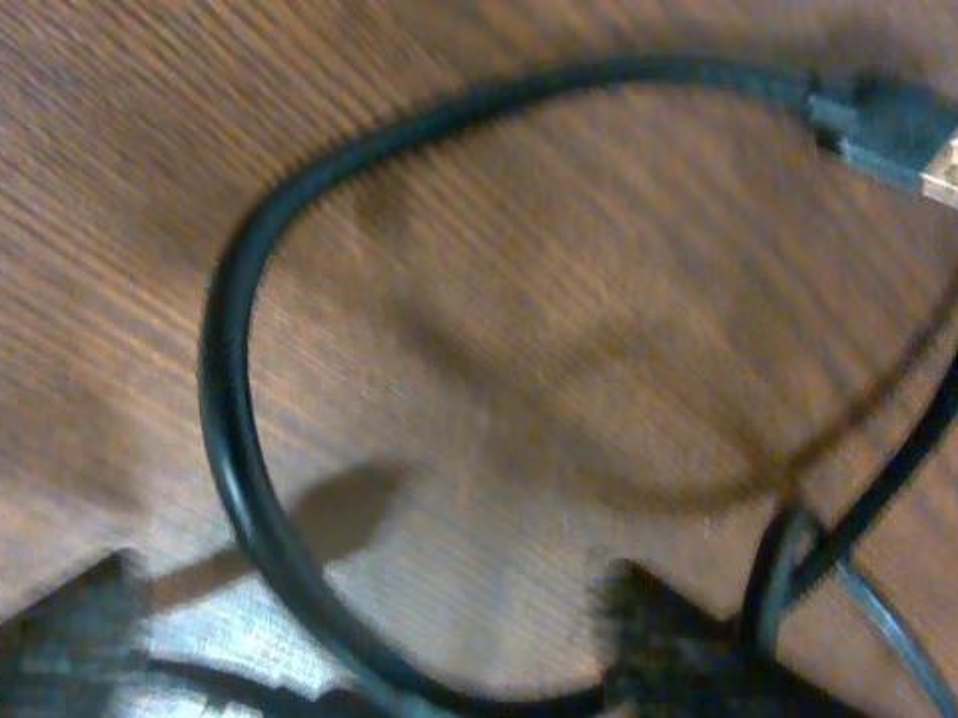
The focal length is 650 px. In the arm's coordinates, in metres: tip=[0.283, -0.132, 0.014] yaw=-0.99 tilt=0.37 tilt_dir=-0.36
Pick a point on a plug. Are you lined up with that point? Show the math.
Plug: pixel (927, 148)
Where the gripper would land: (338, 508)
Offset right in the picture ≈ 0.108 m
Offset up in the picture ≈ 0.066 m
Picture right, in the arm's axes = (cos(yaw), sin(yaw)) = (cos(-0.99), sin(-0.99)) = (0.549, -0.836)
Picture up, in the arm's axes = (-sin(yaw), cos(yaw)) = (0.836, 0.549)
Move = offset right * picture right + offset up * picture up = 0.108 * (0.549, -0.836) + 0.066 * (0.836, 0.549) = (0.114, -0.054) m
Target = tip + move = (0.283, -0.132) + (0.114, -0.054) = (0.397, -0.186) m
Length of the move = sqrt(0.114^2 + (-0.054)^2) = 0.126 m
Lined up (within 0.02 m)? 0.126 >= 0.02, so no
